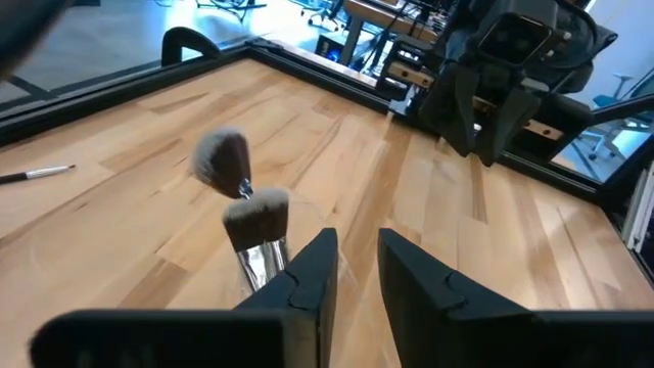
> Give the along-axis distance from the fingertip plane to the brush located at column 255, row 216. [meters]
0.06m ahead.
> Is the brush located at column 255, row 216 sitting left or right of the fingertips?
Left, as far as I can tell.
